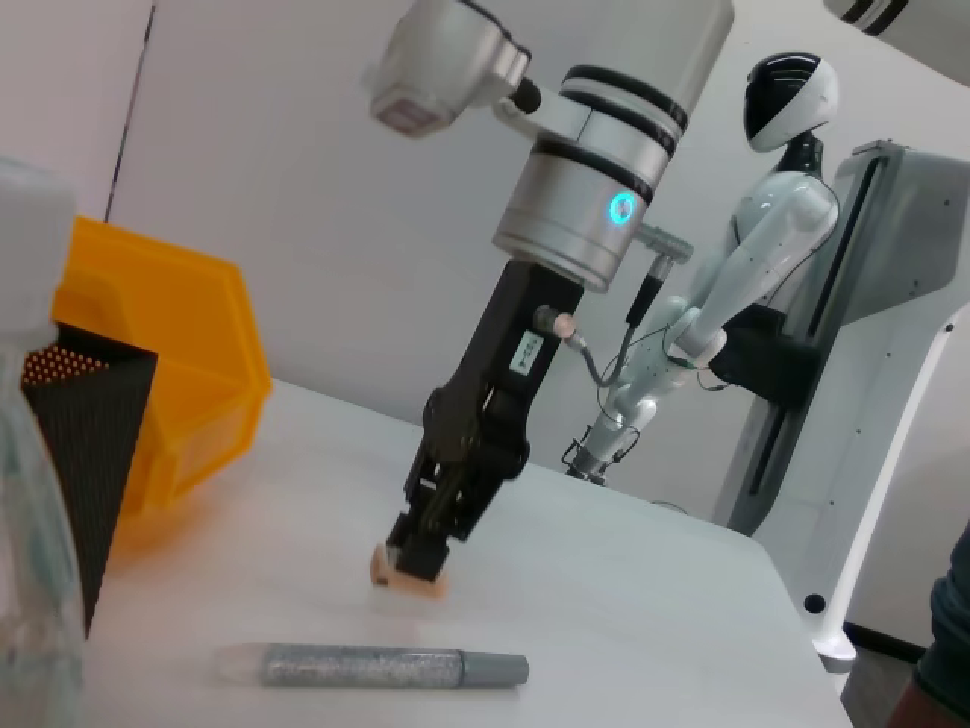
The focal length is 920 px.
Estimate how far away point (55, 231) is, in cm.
10.6
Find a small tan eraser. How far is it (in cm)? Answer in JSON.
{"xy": [409, 583], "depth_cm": 43.4}
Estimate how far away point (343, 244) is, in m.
0.784
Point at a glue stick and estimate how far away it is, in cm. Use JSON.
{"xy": [381, 665], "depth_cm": 36.0}
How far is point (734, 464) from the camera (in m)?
2.048
